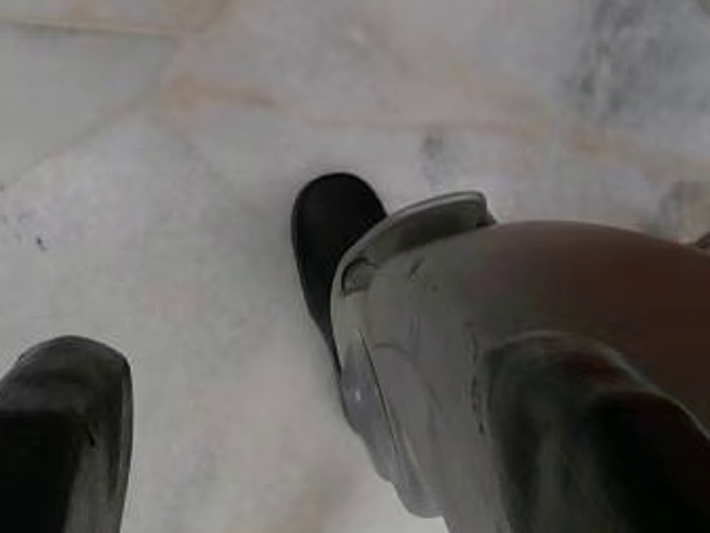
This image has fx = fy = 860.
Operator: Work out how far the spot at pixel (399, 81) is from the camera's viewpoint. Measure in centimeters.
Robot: Roughly 62.2 centimeters.
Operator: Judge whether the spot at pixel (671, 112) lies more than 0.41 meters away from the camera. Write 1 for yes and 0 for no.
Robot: 1
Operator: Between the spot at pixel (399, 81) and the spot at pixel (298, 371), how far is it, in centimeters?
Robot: Looks like 22.1 centimeters.
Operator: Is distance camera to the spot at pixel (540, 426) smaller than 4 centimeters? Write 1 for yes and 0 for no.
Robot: 0
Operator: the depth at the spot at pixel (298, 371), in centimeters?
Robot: Depth: 62.9 centimeters.
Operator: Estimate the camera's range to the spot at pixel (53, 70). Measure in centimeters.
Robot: I'd estimate 59.3 centimeters.
